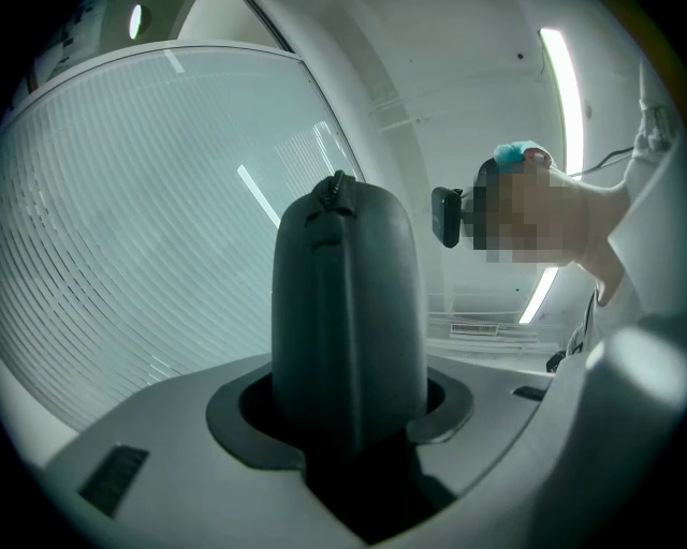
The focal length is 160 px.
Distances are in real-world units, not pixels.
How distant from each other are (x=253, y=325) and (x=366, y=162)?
123.5 cm

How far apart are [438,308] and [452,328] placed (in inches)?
20.94

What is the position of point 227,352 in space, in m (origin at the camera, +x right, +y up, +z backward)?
(-0.317, -0.218, -0.364)

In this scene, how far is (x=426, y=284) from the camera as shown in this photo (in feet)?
9.624

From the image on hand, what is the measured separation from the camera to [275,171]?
0.493m

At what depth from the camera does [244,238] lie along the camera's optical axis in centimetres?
42.0

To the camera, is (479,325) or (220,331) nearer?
(220,331)

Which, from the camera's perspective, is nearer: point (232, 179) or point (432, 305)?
point (232, 179)

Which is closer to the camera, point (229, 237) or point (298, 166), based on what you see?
point (229, 237)

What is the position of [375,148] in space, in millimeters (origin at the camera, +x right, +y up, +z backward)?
(285, 1104, -1219)

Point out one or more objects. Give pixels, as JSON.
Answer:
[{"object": "case", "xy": [345, 312]}]

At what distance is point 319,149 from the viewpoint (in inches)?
26.58

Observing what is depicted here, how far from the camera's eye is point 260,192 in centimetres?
45.5

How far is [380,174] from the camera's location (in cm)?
127.7

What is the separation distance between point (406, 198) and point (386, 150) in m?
0.698

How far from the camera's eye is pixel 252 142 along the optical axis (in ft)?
1.353

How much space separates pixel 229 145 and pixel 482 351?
4.272 metres

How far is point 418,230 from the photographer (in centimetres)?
228.5
